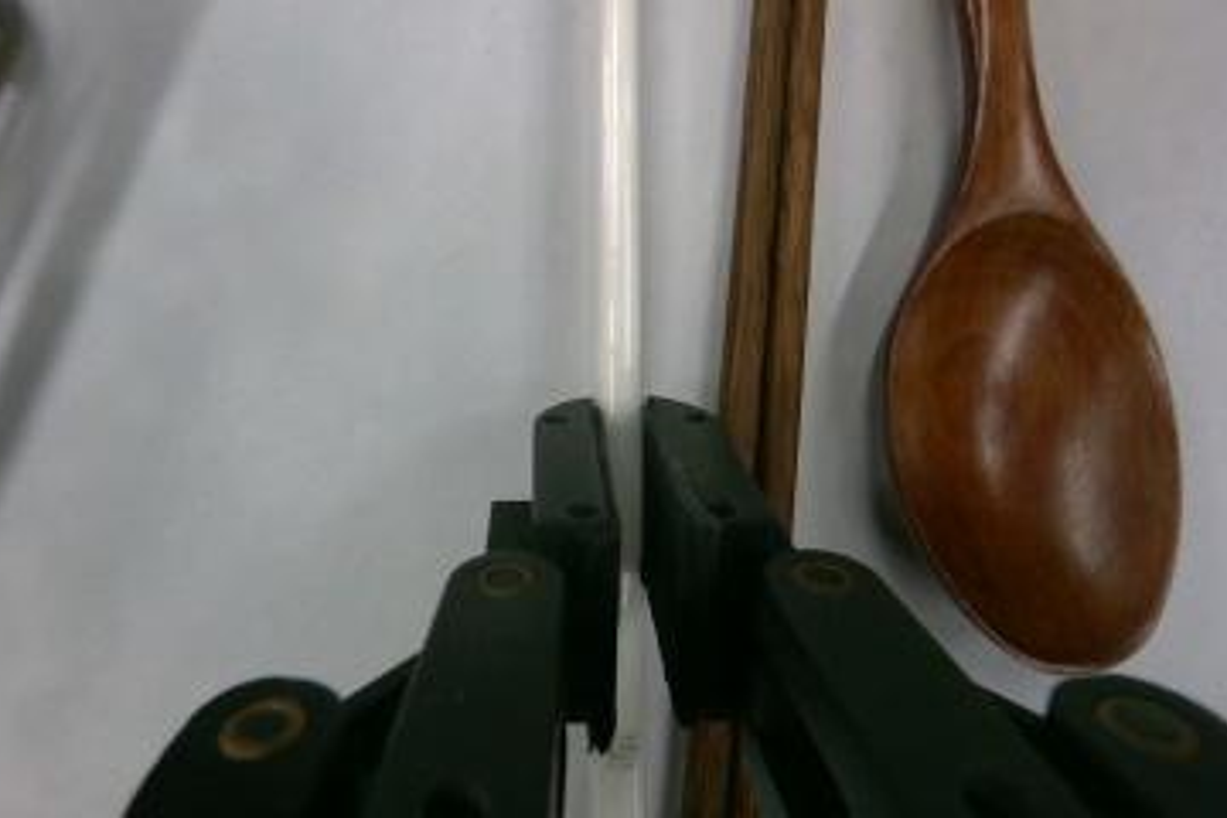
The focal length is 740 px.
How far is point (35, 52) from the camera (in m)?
0.12
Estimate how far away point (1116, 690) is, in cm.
5.6
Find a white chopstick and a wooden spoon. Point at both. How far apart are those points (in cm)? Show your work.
White chopstick: pixel (615, 257), depth ≈ 11.6 cm
Wooden spoon: pixel (1041, 461), depth ≈ 11.3 cm
Difference in the image plane ≈ 7.3 cm
Depth difference = 11.6 - 11.3 = 0.3 cm
Distance = sqrt(difference in the image plane^2 + depth difference^2) = sqrt(7.3^2 + 0.3^2) = 7.3 cm
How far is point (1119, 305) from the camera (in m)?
0.11
